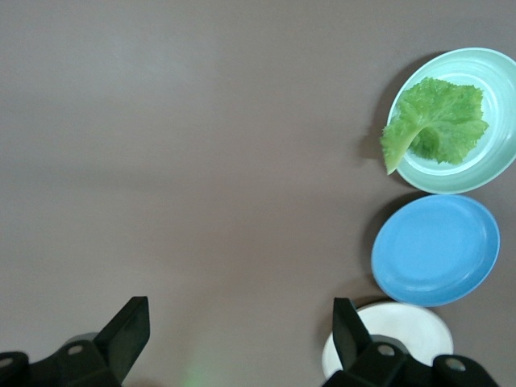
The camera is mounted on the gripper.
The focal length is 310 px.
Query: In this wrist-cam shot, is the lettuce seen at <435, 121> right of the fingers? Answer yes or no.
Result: yes
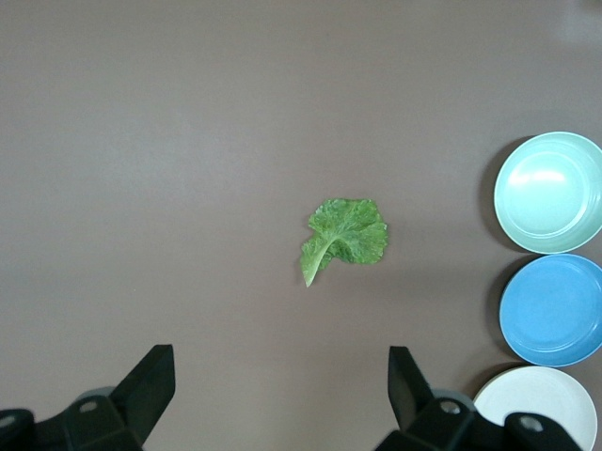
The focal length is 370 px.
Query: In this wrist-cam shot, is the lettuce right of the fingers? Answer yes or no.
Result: yes
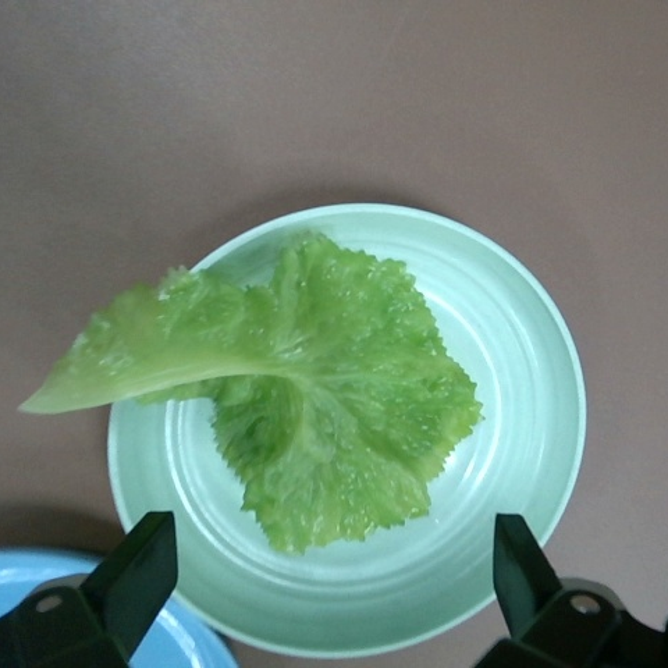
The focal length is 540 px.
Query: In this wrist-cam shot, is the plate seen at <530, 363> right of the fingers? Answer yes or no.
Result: yes
